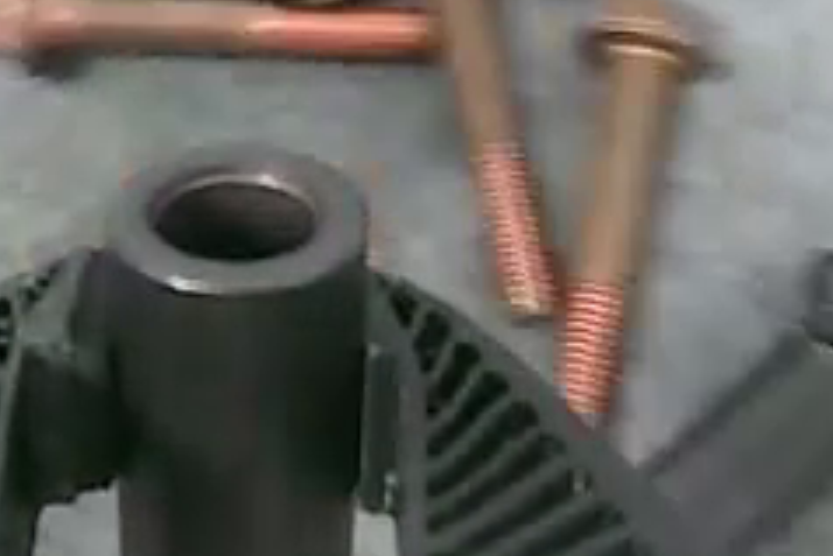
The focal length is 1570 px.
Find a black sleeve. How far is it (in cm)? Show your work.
Position in the image: (236, 431)
Endpoints: (122, 398), (363, 412)
Size in pixels = √((363 − 122)² + (412 − 398)²) = 241 px
Physical size ≈ 1.9 cm
Depth = focal length × physical size ÷ size in pixels = 1570 × 1.9 ÷ 241 = 12.4 cm
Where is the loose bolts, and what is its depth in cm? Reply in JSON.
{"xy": [477, 103], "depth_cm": 25.0}
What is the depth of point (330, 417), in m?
0.122
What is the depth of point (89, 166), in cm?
26.3
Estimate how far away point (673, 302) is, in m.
0.242
